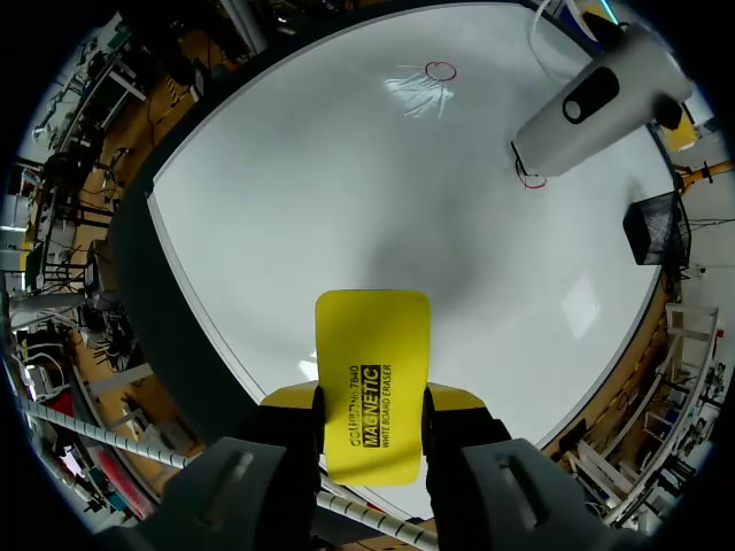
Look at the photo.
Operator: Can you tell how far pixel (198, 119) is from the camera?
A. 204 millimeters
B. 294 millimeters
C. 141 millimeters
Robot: A
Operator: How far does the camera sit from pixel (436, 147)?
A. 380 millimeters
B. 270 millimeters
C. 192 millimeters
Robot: C
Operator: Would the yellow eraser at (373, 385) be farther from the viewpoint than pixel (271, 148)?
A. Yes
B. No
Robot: B
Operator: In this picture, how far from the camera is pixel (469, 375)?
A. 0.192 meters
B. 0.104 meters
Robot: A
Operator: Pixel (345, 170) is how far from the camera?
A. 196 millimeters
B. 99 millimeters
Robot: A
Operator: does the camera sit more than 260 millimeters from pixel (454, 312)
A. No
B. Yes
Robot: A
